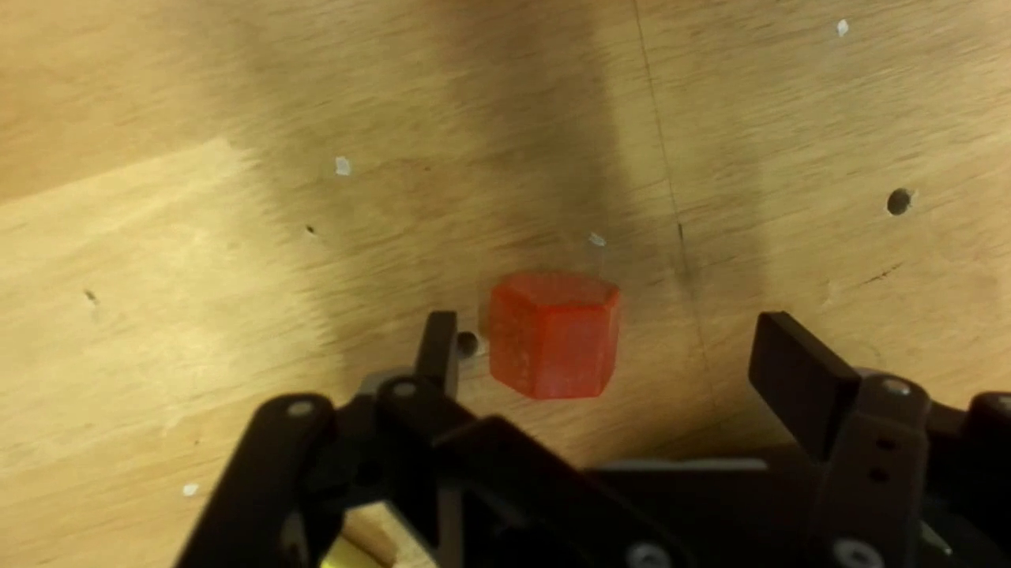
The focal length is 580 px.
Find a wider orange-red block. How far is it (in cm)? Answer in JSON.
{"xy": [553, 310], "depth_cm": 15.5}
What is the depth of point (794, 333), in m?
0.143
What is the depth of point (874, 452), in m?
0.090
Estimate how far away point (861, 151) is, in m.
0.195
